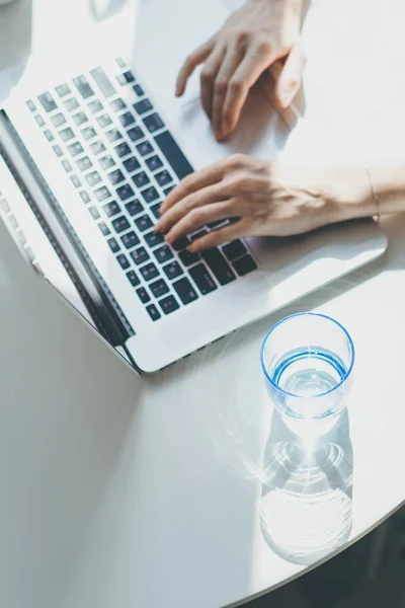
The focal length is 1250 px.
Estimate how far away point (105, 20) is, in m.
1.386
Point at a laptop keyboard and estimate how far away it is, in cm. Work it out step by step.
Pixel: (132, 185)
Edges: (73, 78), (196, 299)
Apparent span = sqrt((196 - 73)**2 + (299 - 78)**2) = 253 px
True span ~ 26.2 cm
Depth = focal length * true span / apparent span = 1250 * 26.2 / 253 = 129.4 cm
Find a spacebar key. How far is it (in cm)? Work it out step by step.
Pixel: (173, 154)
Edges: (160, 134), (186, 174)
Apparent span = sqrt((186 - 160)**2 + (174 - 134)**2) = 48 px
True span ~ 5.0 cm
Depth = focal length * true span / apparent span = 1250 * 5.0 / 48 = 130.2 cm
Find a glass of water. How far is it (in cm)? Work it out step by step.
Pixel: (308, 370)
Edges: (305, 312), (316, 434)
Apparent span = sqrt((316 - 305)**2 + (434 - 312)**2) = 122 px
True span ~ 11.5 cm
Depth = focal length * true span / apparent span = 1250 * 11.5 / 122 = 117.8 cm
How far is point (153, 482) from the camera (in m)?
1.147
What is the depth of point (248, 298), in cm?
120.6
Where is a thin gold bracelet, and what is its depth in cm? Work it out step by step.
Pixel: (374, 197)
Edges: (367, 165), (379, 221)
Apparent span = sqrt((379 - 367)**2 + (221 - 165)**2) = 57 px
True span ~ 5.7 cm
Depth = focal length * true span / apparent span = 1250 * 5.7 / 57 = 125.0 cm
